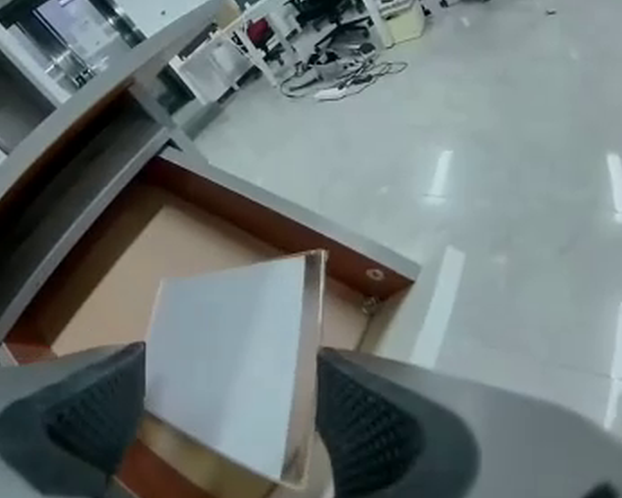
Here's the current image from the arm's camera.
Tell me how far into the scene point (470, 180) sits, measured from the camera. No need to be exact.
=> 0.85 m.
Tell me how far into the scene point (229, 137) sits, measured from the camera. No need to be exact.
=> 2.10 m.
Tell me how far into the scene point (146, 245) sits, measured from the camera. No need to be exact.
=> 0.19 m.
Tell me how far into the scene the brown drawer near (277, 214) sits, measured from the camera. No need to be exact.
=> 0.17 m.
